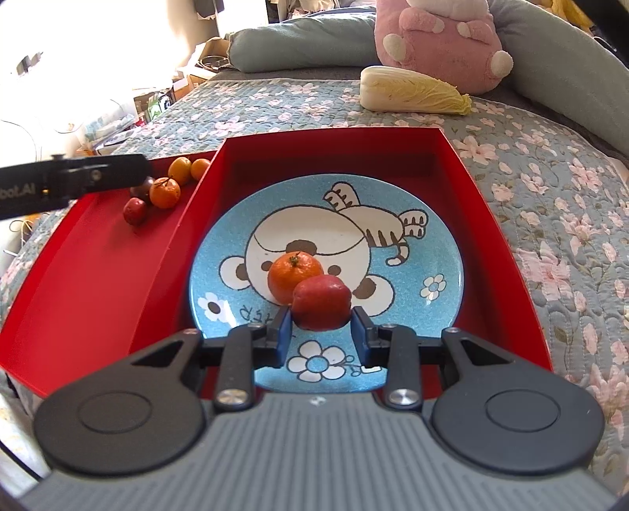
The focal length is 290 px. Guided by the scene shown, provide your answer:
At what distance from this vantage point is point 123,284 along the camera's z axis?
241 millimetres

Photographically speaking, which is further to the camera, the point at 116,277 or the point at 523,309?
the point at 116,277

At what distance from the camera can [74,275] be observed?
0.817 ft

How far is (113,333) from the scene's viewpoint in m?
0.20

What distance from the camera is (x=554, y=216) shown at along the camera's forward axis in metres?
0.27

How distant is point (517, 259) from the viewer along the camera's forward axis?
0.23m

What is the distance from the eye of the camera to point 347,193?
277 millimetres

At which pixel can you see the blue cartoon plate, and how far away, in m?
[428, 251], 0.226 m

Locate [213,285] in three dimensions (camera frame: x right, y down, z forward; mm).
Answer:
(-83, 34, 217)

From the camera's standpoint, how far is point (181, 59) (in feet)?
5.26

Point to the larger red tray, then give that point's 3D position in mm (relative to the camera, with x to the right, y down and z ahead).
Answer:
(507, 251), at (121, 6, 161)

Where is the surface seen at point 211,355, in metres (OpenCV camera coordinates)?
(-0.034, 0.036, 0.084)

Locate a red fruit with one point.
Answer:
(321, 307)

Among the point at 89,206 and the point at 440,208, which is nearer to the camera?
the point at 440,208

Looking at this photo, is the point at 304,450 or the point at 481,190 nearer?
the point at 304,450

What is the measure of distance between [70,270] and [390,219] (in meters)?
0.37

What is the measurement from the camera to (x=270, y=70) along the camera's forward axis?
70.4 cm

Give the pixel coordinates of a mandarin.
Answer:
(293,275)

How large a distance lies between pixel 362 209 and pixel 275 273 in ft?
0.37

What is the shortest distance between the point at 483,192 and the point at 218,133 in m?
0.42

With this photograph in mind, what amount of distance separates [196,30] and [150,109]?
98.6 cm

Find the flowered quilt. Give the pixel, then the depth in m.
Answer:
[558, 188], 0.294 m
